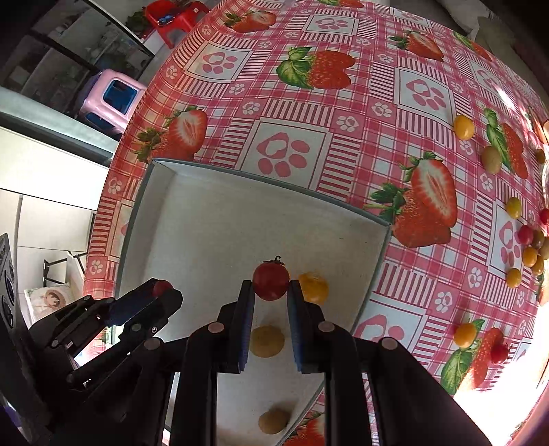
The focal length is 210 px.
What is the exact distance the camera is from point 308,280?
0.137 metres

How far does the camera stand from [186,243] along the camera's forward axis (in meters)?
0.185

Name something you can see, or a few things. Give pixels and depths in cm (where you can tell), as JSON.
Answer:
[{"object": "green stem", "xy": [278, 260]}, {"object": "tablecloth", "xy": [343, 102], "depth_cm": 16.1}]

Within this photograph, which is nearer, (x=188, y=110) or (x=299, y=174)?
(x=299, y=174)

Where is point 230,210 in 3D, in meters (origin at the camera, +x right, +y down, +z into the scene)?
(-0.033, -0.020, 0.176)

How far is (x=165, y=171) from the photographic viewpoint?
0.618 feet

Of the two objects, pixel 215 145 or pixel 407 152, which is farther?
pixel 215 145

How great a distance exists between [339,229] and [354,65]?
0.185 meters

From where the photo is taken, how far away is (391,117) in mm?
147

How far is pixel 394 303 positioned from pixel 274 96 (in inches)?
8.57

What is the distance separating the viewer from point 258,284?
4.50 inches

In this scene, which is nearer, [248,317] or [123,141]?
[248,317]

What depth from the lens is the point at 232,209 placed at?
0.576 feet

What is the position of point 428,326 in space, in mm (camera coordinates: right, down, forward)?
(129, 75, 123)

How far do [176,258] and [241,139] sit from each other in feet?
0.424

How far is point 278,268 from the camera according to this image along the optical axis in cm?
11.6

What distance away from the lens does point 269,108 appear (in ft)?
0.594

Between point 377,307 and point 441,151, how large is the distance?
0.149m
